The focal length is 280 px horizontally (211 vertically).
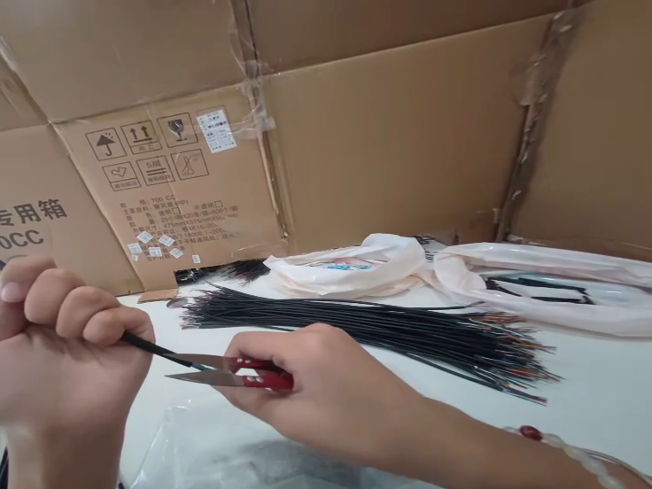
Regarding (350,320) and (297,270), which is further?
(297,270)

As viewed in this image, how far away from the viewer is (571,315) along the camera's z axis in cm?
48.5

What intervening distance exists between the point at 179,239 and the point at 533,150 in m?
0.740

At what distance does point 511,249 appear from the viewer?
633 mm

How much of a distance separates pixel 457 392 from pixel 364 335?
0.130 m

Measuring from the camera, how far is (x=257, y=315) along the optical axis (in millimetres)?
486

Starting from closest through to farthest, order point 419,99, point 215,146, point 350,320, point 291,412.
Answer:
point 291,412 < point 350,320 < point 215,146 < point 419,99

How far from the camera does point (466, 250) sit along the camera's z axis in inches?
25.53

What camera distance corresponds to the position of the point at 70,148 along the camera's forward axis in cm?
44.2

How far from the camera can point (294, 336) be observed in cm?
13.1

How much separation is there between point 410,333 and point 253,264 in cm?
42.5

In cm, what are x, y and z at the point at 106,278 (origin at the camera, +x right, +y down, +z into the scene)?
(-53.2, 10.8, 57.1)

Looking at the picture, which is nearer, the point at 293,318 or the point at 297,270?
the point at 293,318

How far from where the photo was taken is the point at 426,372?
0.401 meters

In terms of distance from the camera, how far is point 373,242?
697mm

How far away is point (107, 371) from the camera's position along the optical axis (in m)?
0.105

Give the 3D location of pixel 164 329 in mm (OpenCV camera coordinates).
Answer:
(-303, 218, 465)

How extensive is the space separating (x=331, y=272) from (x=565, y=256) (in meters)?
0.379

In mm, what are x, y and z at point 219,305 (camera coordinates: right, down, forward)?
(-204, 158, 506)

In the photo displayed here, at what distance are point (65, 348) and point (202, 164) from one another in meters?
0.512

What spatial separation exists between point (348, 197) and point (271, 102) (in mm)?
278

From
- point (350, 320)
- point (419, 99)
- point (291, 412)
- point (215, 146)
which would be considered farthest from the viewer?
point (419, 99)

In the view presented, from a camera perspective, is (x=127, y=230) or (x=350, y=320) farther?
(x=127, y=230)
